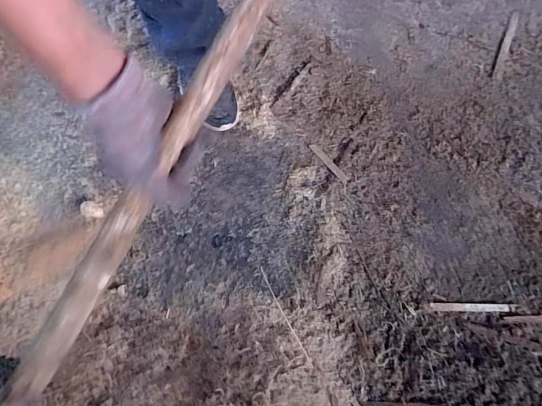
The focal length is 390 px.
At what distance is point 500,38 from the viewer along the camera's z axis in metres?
0.833

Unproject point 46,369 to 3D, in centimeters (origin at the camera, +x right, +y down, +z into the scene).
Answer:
(-22.1, 16.3, 38.0)

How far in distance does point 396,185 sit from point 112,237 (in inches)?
22.87

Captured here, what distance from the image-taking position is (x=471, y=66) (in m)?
0.830

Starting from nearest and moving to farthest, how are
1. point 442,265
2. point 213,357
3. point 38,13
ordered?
point 38,13, point 213,357, point 442,265

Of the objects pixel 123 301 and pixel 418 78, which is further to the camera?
pixel 418 78

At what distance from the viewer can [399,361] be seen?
71.0cm

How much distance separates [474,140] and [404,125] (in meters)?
0.141

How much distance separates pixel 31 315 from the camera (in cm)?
68.1

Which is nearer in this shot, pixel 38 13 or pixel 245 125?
pixel 38 13

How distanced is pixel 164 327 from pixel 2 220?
0.380 meters

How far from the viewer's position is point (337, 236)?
765 millimetres

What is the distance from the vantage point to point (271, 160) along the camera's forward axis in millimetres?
802

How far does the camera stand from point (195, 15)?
669mm

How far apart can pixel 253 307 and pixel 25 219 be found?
486mm

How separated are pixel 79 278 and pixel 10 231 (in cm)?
48.4

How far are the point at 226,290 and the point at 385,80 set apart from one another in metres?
0.554

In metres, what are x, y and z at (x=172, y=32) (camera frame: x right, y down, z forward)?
(-0.175, -0.303, 0.688)

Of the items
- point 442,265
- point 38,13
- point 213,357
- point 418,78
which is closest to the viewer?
point 38,13

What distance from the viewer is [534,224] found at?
754mm

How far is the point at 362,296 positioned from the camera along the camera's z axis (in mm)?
737

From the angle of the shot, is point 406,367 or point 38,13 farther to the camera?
point 406,367

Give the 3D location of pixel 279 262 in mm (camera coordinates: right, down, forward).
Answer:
(16, 116, 759)
